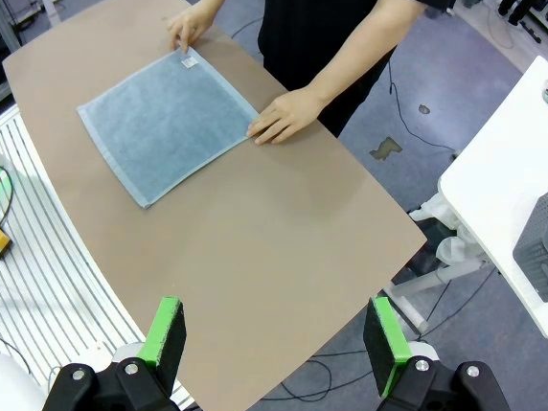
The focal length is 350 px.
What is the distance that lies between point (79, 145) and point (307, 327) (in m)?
0.649

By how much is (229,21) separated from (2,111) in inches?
66.11

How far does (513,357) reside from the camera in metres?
1.538

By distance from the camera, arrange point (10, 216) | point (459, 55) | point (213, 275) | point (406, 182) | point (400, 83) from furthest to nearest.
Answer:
point (459, 55), point (400, 83), point (406, 182), point (10, 216), point (213, 275)

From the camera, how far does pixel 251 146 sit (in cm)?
77.5

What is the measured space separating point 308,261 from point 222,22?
2063 mm

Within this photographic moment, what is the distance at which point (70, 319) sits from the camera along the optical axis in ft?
2.302

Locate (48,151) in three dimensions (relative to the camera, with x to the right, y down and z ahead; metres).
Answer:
(-0.540, -0.134, 0.704)

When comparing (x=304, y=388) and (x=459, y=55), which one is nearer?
(x=304, y=388)

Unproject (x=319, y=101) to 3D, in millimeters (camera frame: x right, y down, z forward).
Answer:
(100, -229, 734)

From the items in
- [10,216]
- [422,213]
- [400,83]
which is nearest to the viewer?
[10,216]

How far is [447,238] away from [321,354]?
0.763 m

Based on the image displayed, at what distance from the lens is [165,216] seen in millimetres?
687

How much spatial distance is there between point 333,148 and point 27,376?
0.762 metres

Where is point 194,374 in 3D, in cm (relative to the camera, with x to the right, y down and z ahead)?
(-14.6, 31.2, 58.1)

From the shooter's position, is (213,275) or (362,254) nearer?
(213,275)

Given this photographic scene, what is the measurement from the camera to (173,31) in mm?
808

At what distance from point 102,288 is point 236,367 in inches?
15.17

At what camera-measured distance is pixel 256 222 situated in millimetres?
709

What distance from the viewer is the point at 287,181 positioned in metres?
0.754

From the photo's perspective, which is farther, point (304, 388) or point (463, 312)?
point (463, 312)

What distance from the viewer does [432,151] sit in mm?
1976

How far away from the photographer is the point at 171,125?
30.22 inches
